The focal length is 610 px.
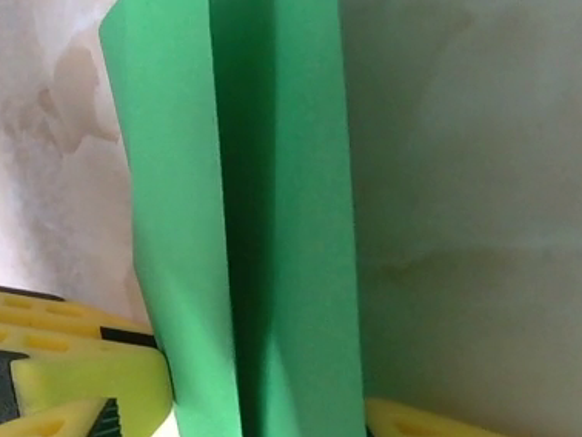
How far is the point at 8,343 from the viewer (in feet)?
0.39

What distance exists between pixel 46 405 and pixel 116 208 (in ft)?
0.19

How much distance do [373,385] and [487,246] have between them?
1.35 inches

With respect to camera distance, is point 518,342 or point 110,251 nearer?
point 518,342

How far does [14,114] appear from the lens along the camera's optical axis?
0.626 feet

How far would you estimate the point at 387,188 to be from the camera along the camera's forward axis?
92 millimetres

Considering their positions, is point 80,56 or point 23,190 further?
point 23,190

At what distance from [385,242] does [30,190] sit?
0.14m

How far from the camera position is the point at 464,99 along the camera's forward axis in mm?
80

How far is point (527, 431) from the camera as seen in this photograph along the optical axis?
85 millimetres

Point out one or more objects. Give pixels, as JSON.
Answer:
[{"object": "upright folded paper", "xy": [257, 206]}]

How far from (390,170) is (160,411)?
0.258ft

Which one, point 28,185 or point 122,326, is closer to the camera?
point 122,326

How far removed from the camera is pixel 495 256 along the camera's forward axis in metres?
0.08

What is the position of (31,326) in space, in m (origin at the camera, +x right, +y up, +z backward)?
(-0.063, -0.027, -0.142)

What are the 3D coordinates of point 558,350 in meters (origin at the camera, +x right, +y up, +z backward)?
(0.033, -0.016, -0.079)

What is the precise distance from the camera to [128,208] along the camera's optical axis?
0.488 feet

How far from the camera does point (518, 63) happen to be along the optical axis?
0.07m
